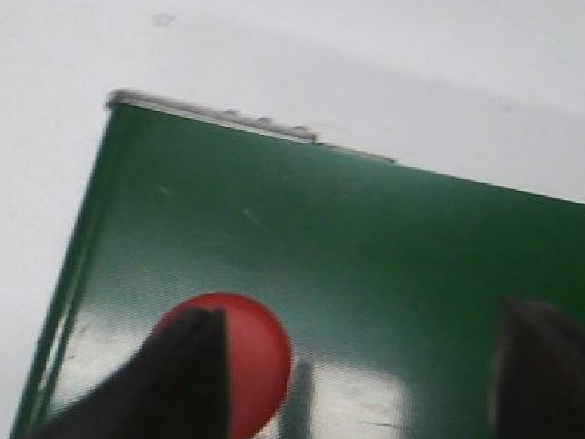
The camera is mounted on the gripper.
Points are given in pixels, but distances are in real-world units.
est. distance the spot at x=14, y=392 to the spot at x=79, y=27 ... 16.5 cm
the spot at x=440, y=64 to the spot at x=96, y=173 straight line ... 18.7 cm
depth to the spot at x=79, y=27 ... 34.9 cm
viewer distance to the spot at x=96, y=173 ... 27.0 cm
the spot at x=56, y=150 to the spot at x=275, y=209 straight line ... 11.9 cm
